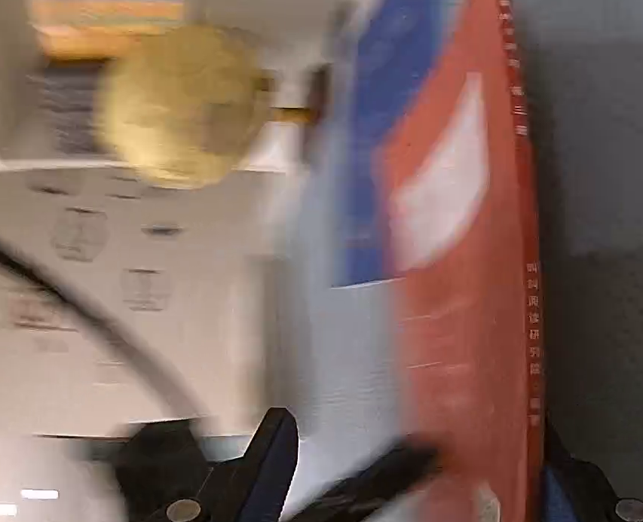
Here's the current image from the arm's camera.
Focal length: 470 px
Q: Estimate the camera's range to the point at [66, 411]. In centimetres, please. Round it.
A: It's about 161 centimetres away.
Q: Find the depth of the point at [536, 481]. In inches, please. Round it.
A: 3 inches, roughly.
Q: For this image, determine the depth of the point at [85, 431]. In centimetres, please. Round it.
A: I'd estimate 161 centimetres.
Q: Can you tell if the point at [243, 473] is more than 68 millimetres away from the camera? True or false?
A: true
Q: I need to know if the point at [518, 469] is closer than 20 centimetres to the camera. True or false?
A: true
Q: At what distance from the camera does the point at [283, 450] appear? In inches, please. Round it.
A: The point at [283, 450] sits about 4 inches away.
